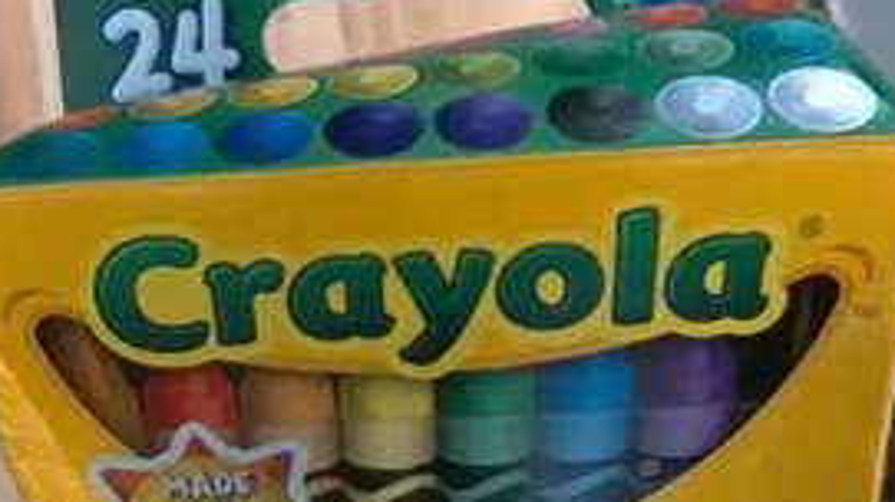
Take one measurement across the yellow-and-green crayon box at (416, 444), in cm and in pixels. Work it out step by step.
True size: about 6.8 cm
Opposite edges: (1, 444), (886, 444)
Size in pixels = 886 - 1 = 885 px
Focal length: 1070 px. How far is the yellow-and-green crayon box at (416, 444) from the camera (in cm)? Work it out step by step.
Depth = focal length * true size / size in pixels = 1070 * 6.8 / 885 = 8.2 cm
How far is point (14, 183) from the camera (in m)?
0.078
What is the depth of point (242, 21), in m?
0.095
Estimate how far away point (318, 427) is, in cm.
8.1
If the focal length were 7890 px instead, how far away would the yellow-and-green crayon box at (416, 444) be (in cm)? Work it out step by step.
Depth = focal length * true size / size in pixels = 7890 * 6.8 / 885 = 60.6 cm
